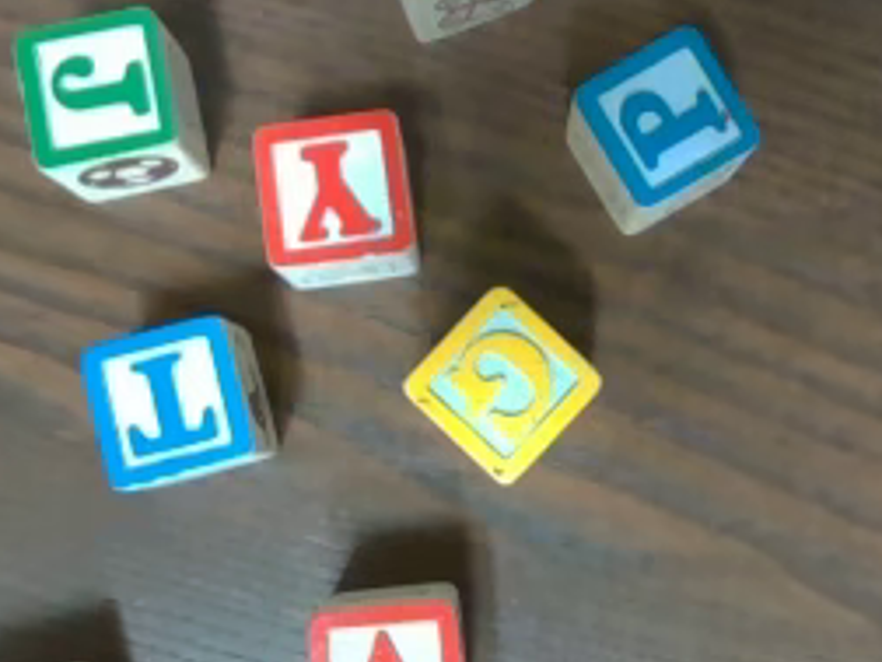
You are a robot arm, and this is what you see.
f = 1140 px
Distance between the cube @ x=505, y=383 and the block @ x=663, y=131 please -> ~6.2 cm
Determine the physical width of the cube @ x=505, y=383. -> ~3.0 cm
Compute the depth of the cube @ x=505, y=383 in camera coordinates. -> ~23.2 cm
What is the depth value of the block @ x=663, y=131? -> ~23.5 cm
